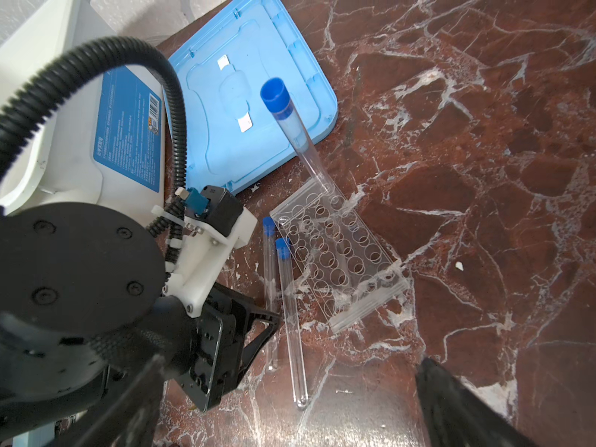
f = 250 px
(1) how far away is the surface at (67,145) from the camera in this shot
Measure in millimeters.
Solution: 263 millimeters
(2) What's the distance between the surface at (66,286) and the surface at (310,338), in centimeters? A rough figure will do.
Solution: 22 centimeters
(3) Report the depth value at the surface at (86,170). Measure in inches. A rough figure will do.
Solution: 11 inches
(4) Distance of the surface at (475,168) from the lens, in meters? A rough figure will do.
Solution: 0.25 meters
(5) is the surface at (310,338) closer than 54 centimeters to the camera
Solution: Yes
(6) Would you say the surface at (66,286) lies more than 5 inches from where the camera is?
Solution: No
